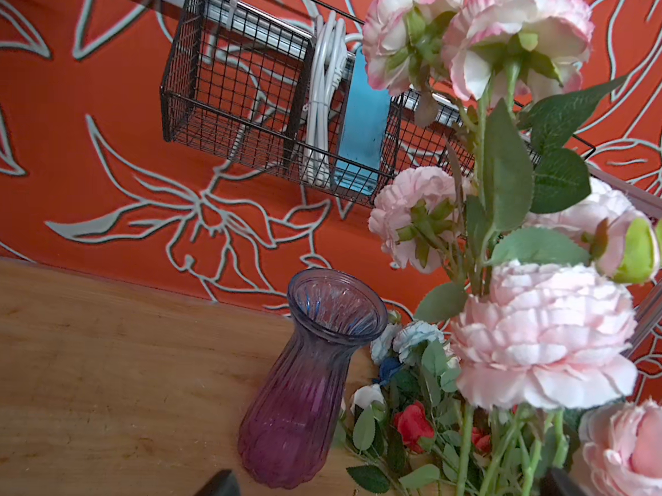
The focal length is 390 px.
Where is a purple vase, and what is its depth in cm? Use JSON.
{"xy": [338, 311], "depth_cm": 38.7}
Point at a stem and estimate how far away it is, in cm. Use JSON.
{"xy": [532, 459], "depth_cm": 17.8}
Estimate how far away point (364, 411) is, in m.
0.494
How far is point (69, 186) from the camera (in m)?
0.525
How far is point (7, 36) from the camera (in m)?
0.437
